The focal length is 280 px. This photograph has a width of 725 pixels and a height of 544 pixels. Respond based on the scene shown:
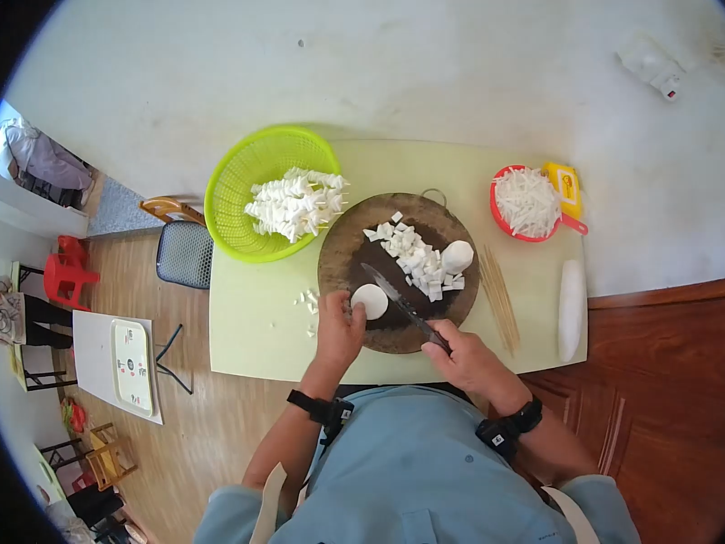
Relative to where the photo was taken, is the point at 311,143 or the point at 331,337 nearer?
the point at 331,337

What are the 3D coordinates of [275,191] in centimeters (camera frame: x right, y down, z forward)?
(-17.6, -15.9, 52.8)

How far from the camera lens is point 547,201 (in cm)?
47.1

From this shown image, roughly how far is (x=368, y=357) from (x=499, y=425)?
37.1 centimetres

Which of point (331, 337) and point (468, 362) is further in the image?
point (331, 337)

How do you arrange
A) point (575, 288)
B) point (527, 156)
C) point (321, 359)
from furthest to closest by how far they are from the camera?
1. point (527, 156)
2. point (575, 288)
3. point (321, 359)

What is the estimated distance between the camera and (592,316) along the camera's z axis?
54.3 centimetres

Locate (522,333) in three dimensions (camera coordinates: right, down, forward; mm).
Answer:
(369, 147, 565)

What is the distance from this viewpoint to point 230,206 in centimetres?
60.0

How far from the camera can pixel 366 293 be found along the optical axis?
46.6cm

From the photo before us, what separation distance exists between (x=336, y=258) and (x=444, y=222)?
0.241 m

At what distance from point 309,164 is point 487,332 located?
1.877 ft

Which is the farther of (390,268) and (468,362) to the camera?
(390,268)

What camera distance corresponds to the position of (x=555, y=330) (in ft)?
1.781

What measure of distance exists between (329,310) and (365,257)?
0.574 feet

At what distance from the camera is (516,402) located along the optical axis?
11.65 inches

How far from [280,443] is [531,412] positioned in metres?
0.344

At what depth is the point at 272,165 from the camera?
0.628 metres

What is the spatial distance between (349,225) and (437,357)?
33.3 cm

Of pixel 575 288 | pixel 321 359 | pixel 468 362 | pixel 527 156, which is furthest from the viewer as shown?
pixel 527 156

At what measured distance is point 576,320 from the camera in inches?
19.70

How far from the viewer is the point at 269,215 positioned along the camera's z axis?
52.7cm

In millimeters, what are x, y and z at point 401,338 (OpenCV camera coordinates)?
(77, 133, 544)
